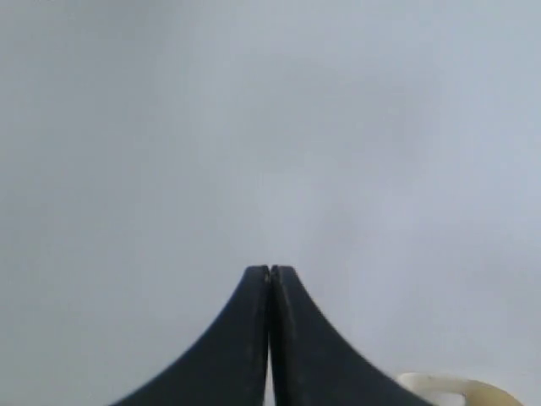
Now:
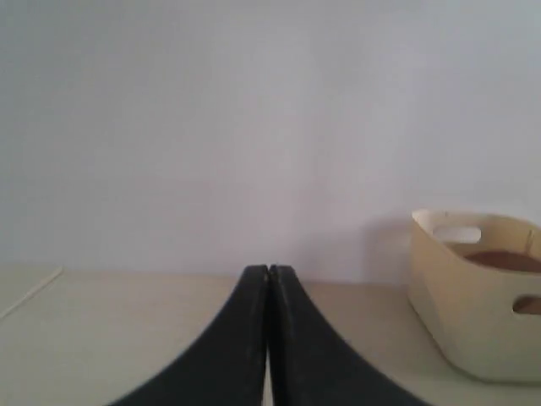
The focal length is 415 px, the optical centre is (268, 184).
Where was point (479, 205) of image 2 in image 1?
[462, 370]
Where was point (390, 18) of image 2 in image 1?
[378, 194]
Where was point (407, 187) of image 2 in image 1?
[394, 346]
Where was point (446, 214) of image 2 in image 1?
[431, 378]
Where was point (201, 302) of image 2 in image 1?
out of view
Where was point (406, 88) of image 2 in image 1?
[392, 254]
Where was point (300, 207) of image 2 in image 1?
hidden
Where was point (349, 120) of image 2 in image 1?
[340, 278]
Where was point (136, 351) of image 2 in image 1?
out of view
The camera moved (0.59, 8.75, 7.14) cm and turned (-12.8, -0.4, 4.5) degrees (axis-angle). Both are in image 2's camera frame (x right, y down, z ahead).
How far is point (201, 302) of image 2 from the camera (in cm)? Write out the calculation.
In image 1: out of view, so can't triangulate
Depth by eye ≈ 62.9 cm
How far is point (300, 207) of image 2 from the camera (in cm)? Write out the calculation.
In image 1: hidden, so can't triangulate
Depth by eye ≈ 68.0 cm
